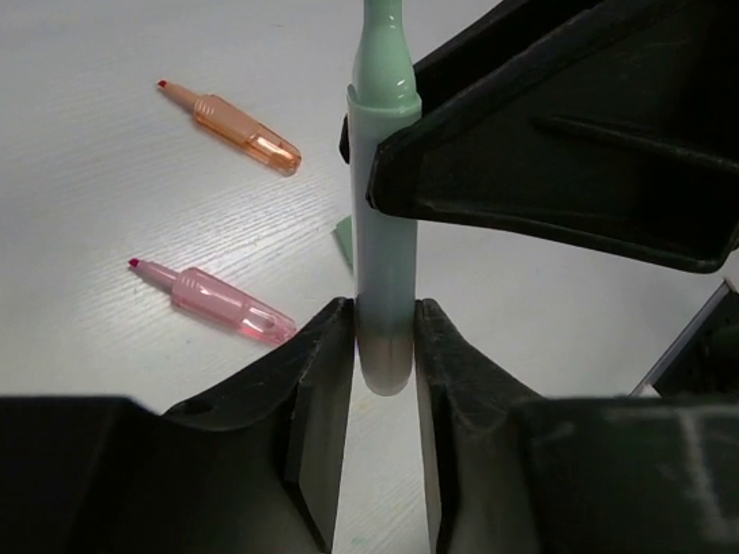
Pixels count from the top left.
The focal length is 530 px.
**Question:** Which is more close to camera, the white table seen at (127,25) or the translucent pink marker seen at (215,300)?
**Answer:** The translucent pink marker.

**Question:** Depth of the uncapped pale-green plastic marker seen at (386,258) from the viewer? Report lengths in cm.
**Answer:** Around 12 centimetres.

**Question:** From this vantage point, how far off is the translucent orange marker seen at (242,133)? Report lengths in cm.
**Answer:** Around 40 centimetres.

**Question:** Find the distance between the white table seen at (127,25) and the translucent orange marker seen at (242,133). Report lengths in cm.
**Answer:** Around 12 centimetres.

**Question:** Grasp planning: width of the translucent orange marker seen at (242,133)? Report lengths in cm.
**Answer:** Around 3 centimetres.

